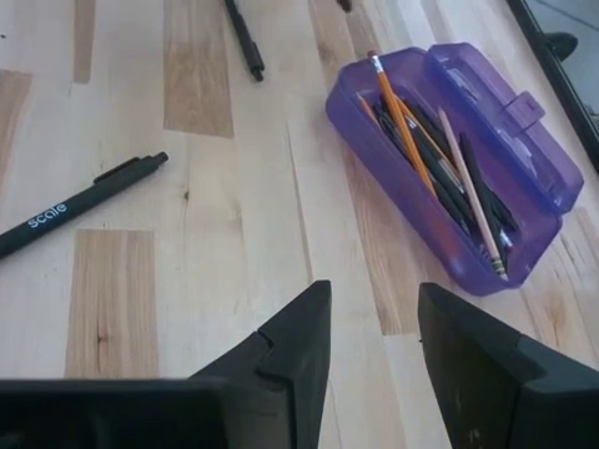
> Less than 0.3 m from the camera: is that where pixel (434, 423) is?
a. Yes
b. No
a
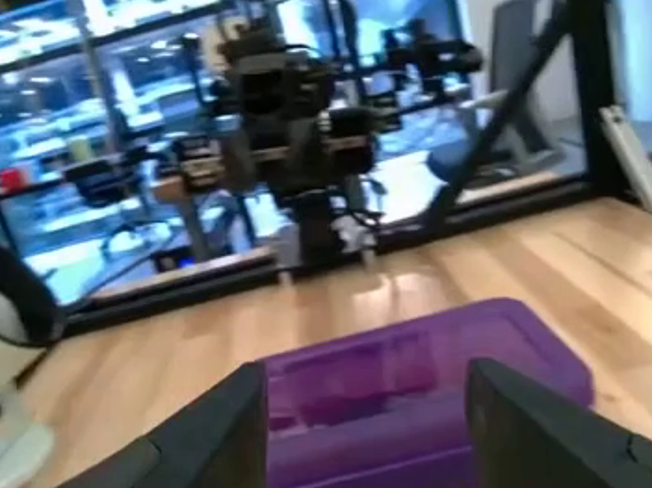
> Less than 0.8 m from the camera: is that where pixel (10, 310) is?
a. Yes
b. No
a
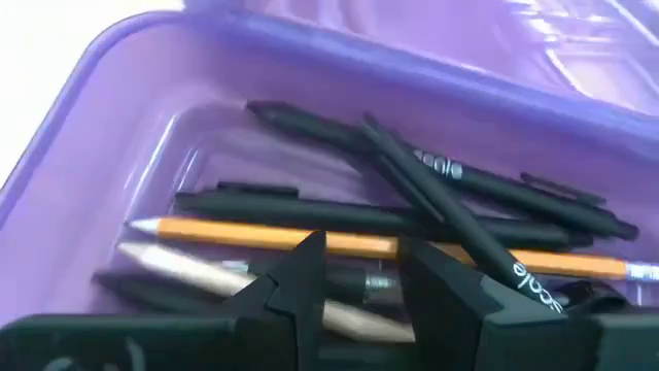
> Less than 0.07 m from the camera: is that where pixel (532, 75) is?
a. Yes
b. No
b
